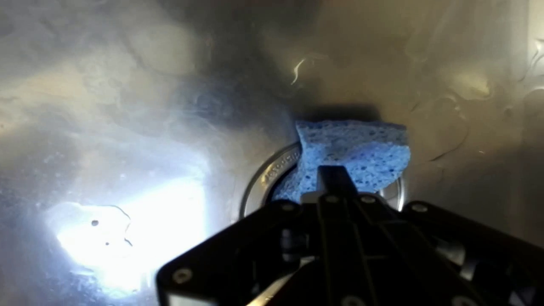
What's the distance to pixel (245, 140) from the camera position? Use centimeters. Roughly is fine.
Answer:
Estimated at 19 cm.
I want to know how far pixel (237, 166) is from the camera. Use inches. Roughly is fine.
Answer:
8 in or so.
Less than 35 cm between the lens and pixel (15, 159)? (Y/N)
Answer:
Y.
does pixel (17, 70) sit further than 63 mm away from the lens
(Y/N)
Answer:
Y.
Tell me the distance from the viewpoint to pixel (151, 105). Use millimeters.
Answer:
Roughly 167 mm.
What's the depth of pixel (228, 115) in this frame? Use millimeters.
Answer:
178 mm or so.
